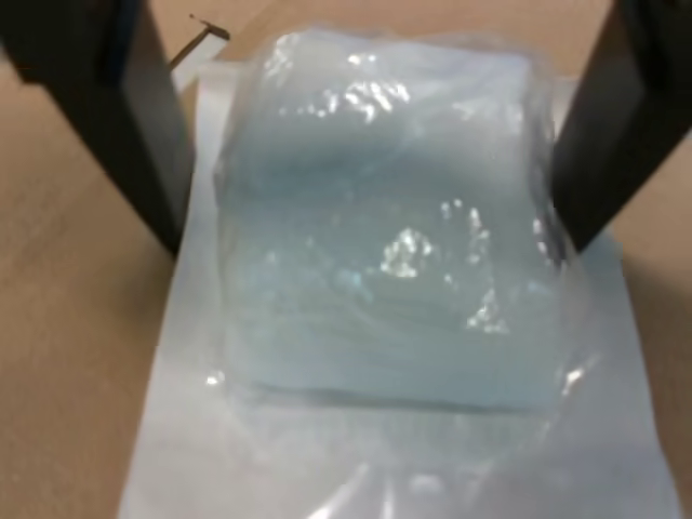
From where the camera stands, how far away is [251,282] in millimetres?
99

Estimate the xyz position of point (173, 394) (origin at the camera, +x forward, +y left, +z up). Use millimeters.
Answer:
(96, 25, -20)

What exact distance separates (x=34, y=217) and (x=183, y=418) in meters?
0.060

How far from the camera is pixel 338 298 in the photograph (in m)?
0.097

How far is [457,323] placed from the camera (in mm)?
95

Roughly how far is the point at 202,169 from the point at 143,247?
2.1 centimetres

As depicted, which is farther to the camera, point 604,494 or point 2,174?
point 2,174

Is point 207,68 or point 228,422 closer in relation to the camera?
point 228,422

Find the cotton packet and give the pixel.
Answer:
(390,281)

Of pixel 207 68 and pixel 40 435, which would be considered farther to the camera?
pixel 207 68

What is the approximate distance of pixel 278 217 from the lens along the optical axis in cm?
10.3

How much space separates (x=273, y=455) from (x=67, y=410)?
0.040 metres

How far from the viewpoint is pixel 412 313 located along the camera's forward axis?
0.095 metres

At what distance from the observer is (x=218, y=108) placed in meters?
0.122

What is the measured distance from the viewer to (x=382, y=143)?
0.346 ft

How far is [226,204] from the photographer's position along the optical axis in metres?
0.107

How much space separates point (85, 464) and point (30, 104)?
0.270ft

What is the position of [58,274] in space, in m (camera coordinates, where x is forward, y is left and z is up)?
(0.122, 0.053, -0.003)
